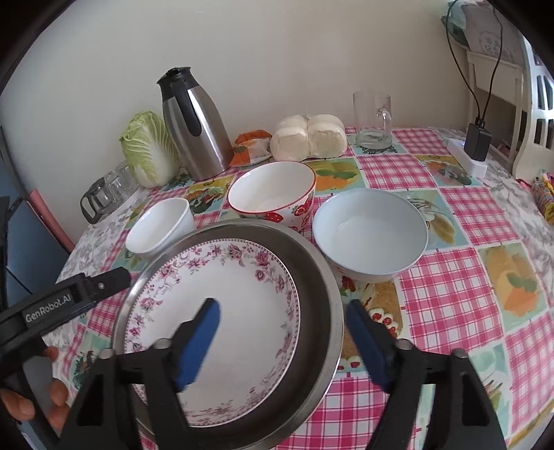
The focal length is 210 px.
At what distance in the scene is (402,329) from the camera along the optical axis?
16.5 centimetres

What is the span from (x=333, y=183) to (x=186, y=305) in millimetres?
276

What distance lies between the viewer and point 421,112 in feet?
1.411

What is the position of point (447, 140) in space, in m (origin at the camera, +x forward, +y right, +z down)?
(0.355, 0.411, -0.255)

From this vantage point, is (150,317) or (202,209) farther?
(202,209)

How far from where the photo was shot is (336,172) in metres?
0.342

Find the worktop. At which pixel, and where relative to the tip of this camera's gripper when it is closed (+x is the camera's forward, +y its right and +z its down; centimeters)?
(461, 294), offset (3.4, 19.3, 1.8)

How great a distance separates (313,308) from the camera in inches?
5.62

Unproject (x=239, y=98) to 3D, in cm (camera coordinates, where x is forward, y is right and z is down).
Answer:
(47.3, -11.4, -39.7)

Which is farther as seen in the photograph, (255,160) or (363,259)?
(255,160)

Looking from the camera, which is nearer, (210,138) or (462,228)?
(462,228)

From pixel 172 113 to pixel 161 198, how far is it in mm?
206

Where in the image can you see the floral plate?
(225,320)

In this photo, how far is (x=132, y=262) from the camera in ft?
1.061

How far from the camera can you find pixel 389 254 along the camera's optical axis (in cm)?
19.2

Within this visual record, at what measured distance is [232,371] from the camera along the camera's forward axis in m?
0.150

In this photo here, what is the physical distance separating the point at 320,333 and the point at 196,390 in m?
0.122

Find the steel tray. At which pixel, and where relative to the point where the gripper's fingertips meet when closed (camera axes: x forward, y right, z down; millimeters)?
(322, 298), offset (15, 28, 2)

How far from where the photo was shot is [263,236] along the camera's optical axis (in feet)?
0.675

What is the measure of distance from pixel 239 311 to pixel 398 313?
153 mm
